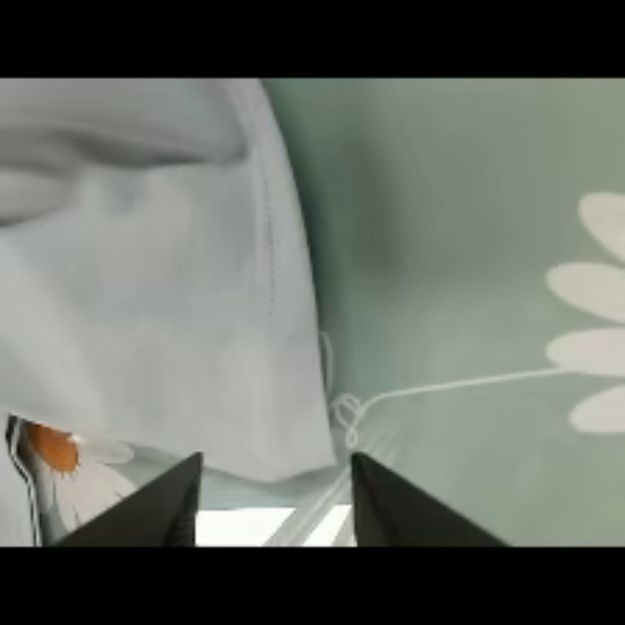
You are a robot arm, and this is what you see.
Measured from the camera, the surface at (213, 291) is 25.6 cm away.
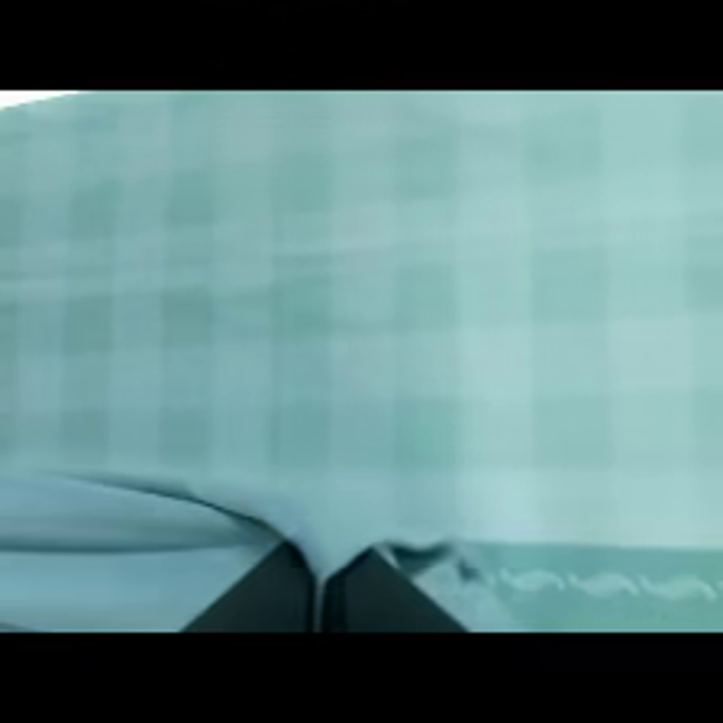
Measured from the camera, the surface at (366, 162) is 45.4 cm away.
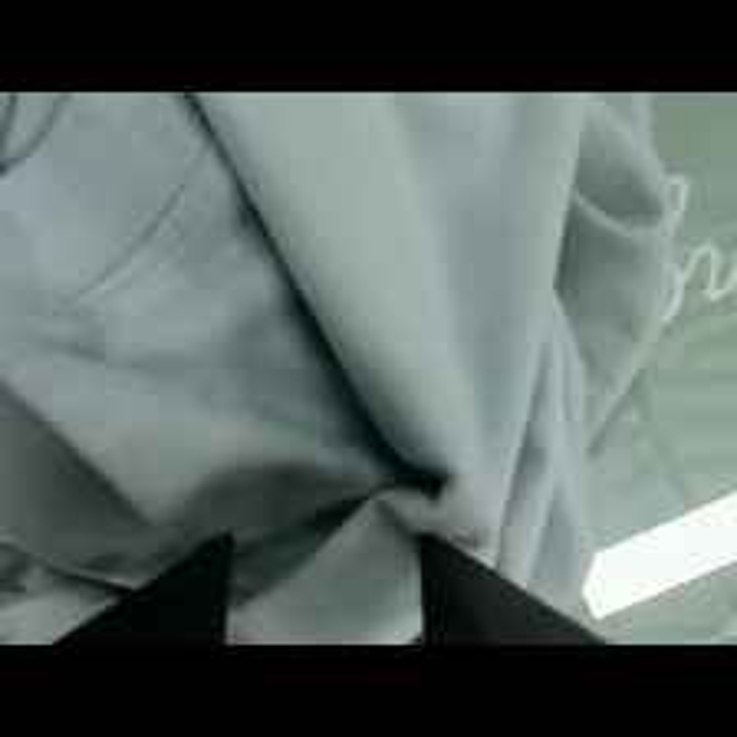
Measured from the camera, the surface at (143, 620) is 13.8 cm away.
